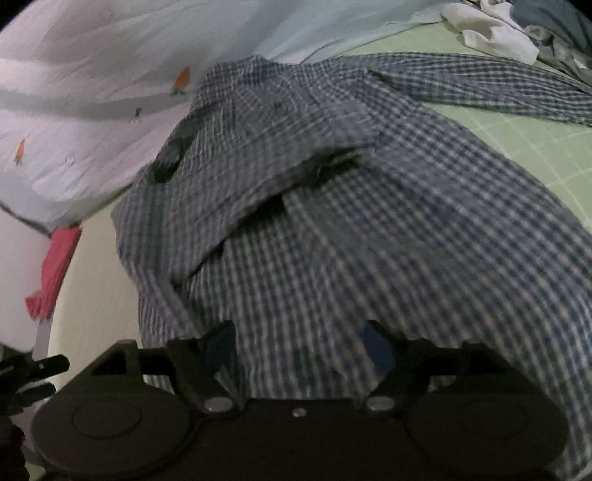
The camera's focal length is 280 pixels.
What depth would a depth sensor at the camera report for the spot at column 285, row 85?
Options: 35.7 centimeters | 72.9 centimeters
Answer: 35.7 centimeters
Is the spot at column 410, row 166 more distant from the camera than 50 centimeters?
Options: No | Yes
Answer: No
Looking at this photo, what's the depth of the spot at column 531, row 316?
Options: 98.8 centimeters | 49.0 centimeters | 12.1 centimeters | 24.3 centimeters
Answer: 12.1 centimeters
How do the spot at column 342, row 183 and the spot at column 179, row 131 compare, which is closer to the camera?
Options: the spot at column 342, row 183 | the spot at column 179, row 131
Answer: the spot at column 342, row 183
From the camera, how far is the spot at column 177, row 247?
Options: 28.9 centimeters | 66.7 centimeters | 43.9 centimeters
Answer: 28.9 centimeters
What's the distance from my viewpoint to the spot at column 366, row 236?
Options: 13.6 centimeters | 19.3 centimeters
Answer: 19.3 centimeters
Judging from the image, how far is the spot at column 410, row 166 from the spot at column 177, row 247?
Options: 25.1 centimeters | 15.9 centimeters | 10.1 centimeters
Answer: 25.1 centimeters
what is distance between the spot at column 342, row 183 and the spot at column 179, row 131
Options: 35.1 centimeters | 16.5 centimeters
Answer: 35.1 centimeters
